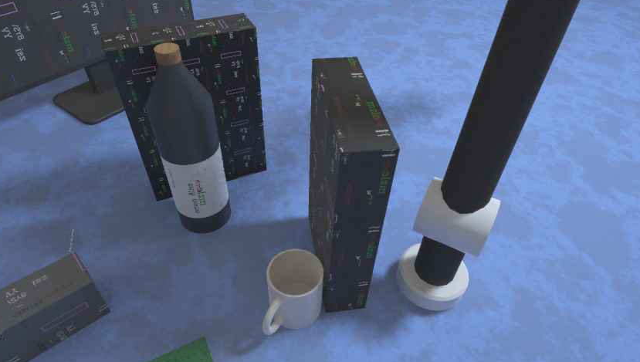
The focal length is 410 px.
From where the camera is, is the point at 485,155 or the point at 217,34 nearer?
the point at 485,155

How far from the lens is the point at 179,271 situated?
0.631m

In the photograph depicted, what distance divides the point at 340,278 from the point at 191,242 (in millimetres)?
280

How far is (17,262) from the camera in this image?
2.073 ft

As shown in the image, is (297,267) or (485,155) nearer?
(485,155)

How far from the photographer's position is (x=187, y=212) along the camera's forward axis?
65.3 centimetres

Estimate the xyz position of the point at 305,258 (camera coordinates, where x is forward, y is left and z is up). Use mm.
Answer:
(574, 21, -111)

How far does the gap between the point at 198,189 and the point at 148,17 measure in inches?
23.03

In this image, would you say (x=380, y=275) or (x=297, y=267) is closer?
(x=297, y=267)

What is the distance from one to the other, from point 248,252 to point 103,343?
235mm

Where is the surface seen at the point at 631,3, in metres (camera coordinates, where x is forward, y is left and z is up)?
(1.569, -1.200, 0.684)

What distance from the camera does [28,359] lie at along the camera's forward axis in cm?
52.3

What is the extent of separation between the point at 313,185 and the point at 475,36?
981 mm

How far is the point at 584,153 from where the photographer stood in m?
0.881

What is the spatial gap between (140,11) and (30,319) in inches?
28.74

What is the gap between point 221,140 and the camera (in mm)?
712

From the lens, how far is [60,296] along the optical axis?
508 millimetres

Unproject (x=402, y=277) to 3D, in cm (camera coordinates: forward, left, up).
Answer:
(60.2, -12.2, -14.3)

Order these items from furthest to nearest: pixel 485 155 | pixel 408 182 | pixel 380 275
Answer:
pixel 408 182
pixel 380 275
pixel 485 155

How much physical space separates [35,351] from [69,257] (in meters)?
0.123

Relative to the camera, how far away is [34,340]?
0.512 m

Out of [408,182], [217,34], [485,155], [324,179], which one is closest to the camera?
[485,155]

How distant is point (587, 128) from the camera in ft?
3.120
